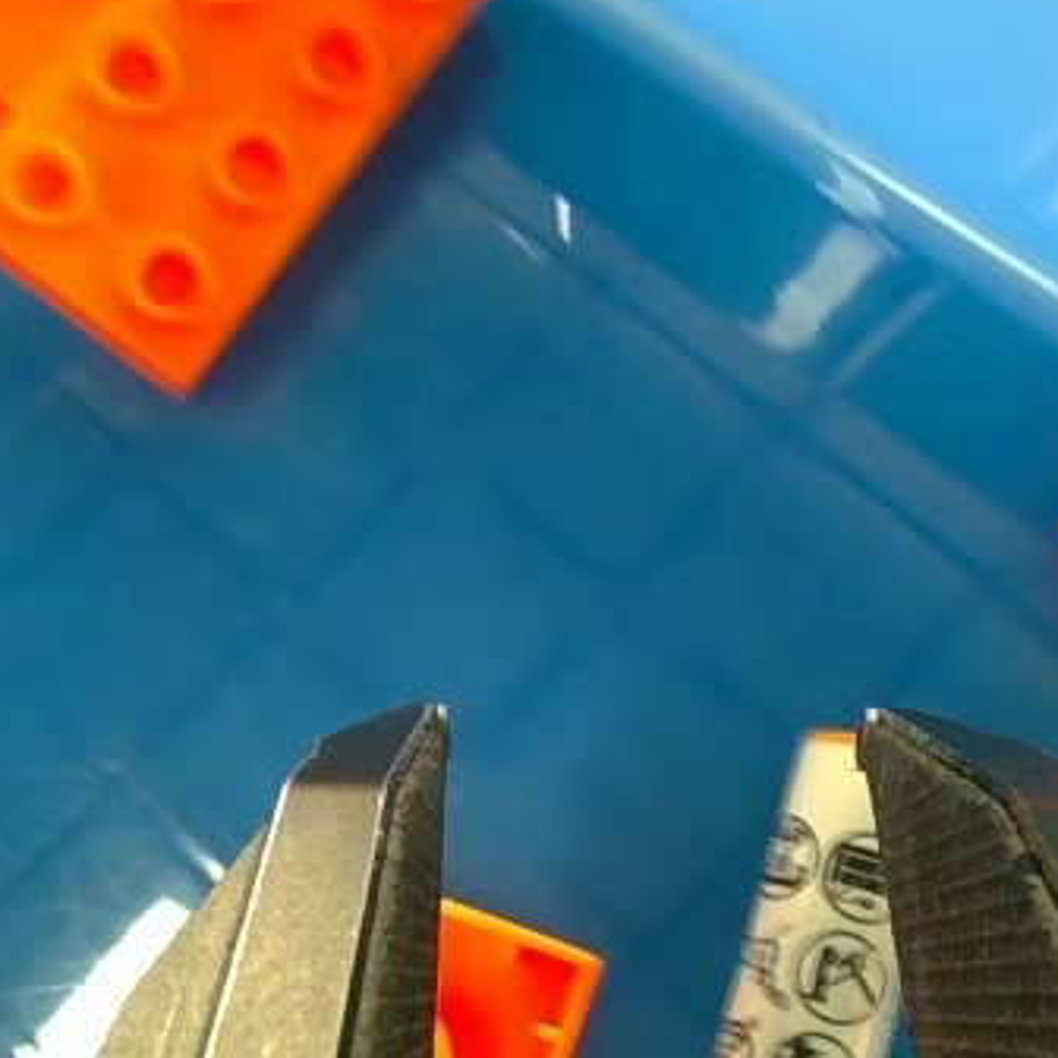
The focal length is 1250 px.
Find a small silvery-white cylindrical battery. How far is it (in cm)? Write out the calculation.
Pixel: (804, 1012)
Endpoints: (733, 996), (888, 1035)
Span in pixels = √((888 - 733)² + (1035 - 996)²) = 160 px
Actual span ≈ 1.4 cm
Depth = focal length · actual span / span in pixels = 1250 · 1.4 / 160 = 10.9 cm
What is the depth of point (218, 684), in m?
0.132
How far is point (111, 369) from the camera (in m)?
0.144
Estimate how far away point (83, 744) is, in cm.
13.3
